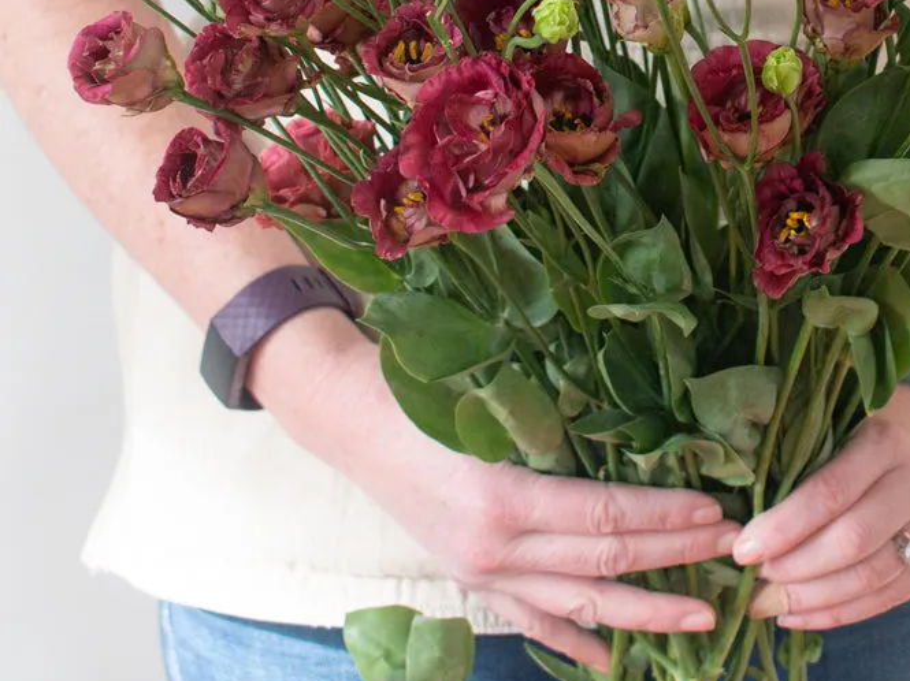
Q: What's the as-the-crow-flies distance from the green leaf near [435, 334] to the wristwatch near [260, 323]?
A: 0.163 metres
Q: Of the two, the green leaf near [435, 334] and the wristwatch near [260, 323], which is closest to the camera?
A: the green leaf
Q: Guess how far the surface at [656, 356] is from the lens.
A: 0.686 metres
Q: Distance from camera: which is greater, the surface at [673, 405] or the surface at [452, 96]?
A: the surface at [673, 405]
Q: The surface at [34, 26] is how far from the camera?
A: 0.832 metres
